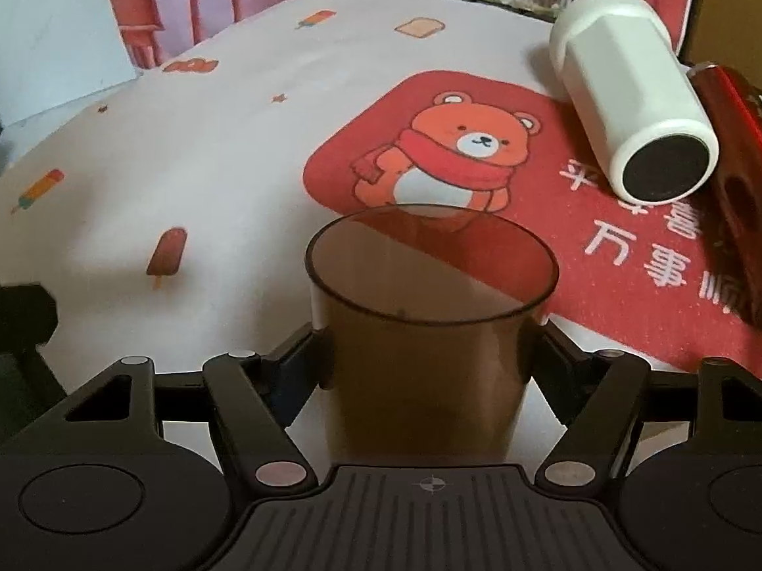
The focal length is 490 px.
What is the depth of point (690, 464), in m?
0.053
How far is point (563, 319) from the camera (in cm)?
22.5
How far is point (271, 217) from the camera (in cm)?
27.4
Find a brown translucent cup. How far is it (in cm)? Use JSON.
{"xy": [429, 302], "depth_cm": 14.2}
